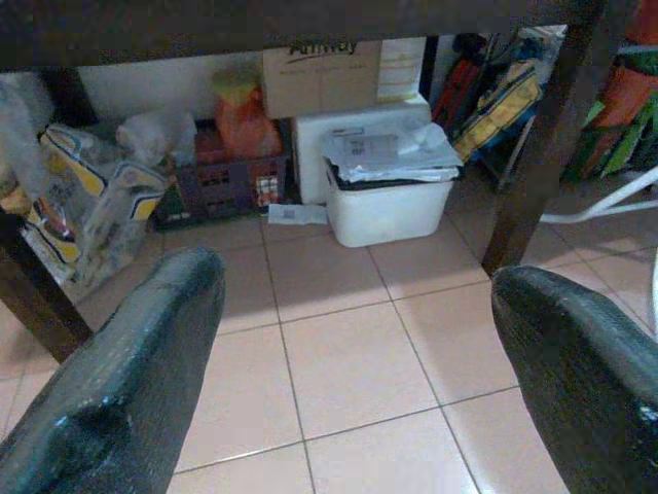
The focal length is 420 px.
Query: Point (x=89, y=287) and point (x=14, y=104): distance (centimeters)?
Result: 43.6
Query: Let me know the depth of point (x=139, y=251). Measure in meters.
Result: 1.134
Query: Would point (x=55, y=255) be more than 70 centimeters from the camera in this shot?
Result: Yes.
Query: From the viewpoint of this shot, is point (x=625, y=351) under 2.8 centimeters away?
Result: No.
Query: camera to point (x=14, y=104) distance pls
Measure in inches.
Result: 35.8
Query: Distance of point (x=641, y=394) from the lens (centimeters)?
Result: 5.9
